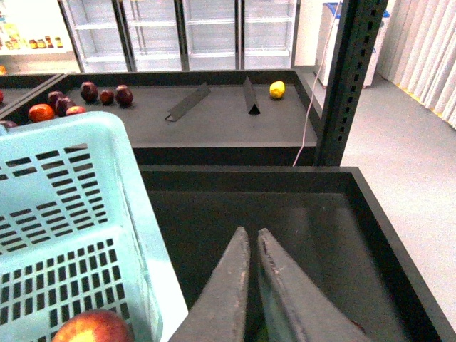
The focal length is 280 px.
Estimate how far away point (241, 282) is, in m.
0.07
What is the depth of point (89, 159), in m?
0.35
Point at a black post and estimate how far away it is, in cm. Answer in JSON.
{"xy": [361, 16], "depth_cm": 53.4}
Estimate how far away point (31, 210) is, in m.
0.36
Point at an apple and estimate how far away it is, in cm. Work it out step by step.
Pixel: (89, 90)
Endpoints: (89, 81), (89, 102)
Apparent span = 102 - 81 = 21 px
True span ≈ 9.2 cm
Depth = focal length × true span / apparent span = 280 × 9.2 / 21 = 122.7 cm
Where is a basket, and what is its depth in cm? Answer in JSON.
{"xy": [83, 249], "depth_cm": 41.8}
